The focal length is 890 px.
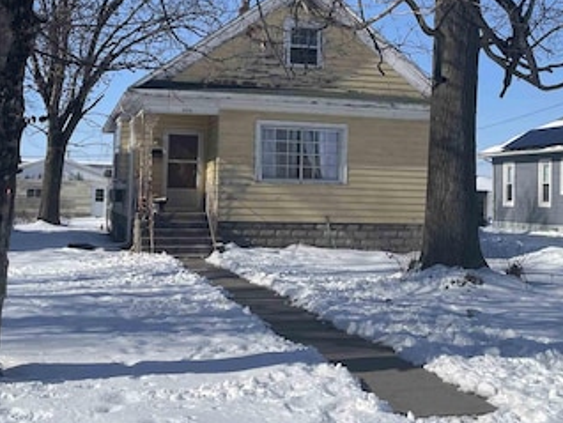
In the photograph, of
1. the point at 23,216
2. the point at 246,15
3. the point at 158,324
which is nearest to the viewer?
the point at 158,324

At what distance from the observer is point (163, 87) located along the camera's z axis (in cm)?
1864

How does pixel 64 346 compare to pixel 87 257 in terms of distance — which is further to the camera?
pixel 87 257

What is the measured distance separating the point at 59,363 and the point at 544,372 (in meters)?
3.77

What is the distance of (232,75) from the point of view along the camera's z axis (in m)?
19.2

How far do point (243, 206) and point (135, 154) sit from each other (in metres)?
3.35

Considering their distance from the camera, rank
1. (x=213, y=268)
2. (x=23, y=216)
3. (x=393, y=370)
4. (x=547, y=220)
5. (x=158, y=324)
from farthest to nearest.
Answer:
1. (x=23, y=216)
2. (x=547, y=220)
3. (x=213, y=268)
4. (x=158, y=324)
5. (x=393, y=370)

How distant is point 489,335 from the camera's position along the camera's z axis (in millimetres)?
8568

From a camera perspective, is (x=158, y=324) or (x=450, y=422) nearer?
(x=450, y=422)

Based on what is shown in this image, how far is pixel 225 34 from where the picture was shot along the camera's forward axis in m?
18.9

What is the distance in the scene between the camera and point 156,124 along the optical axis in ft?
68.6

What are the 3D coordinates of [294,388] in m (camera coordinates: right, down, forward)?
(0.10, 1.26, 6.45)

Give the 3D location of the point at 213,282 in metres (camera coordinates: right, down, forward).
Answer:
(-0.99, 1.03, 13.27)

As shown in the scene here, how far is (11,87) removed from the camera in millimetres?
6326

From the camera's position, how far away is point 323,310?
403 inches

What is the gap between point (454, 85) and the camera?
12.5 m

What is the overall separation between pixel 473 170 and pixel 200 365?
6.53 m

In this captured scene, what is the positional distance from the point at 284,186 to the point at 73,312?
9.90 meters

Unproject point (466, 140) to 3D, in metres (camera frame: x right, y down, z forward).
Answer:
(2.64, -1.01, 12.55)

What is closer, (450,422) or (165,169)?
(450,422)

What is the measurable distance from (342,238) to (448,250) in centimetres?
711

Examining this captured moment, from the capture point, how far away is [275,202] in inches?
756

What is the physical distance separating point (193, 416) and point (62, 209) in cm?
5524
